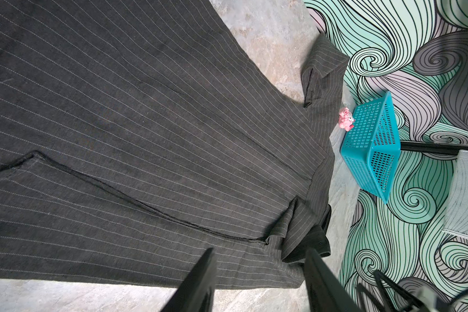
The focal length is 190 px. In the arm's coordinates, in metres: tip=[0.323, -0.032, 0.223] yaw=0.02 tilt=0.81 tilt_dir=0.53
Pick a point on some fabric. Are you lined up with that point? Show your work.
Fabric: at (172, 161)
Where the gripper would land if lowered vertically: (149, 177)
Error right in the picture: about 0.028 m
Error up in the picture: about 0.016 m
Picture right, in the arm's axes = (cos(yaw), sin(yaw)) = (cos(0.02), sin(0.02)) = (1.000, 0.020)
Picture up, in the arm's axes = (-sin(yaw), cos(yaw)) = (-0.020, 1.000)
Move = error right * picture right + error up * picture up = 0.028 * (1.000, 0.020) + 0.016 * (-0.020, 1.000) = (0.028, 0.017) m
New position = tip + move = (0.323, -0.032) + (0.028, 0.017) = (0.351, -0.015) m
Distance to move = sqrt(0.028^2 + 0.017^2) = 0.033 m
Lined up (within 0.02 m)? 0.033 >= 0.02, so no
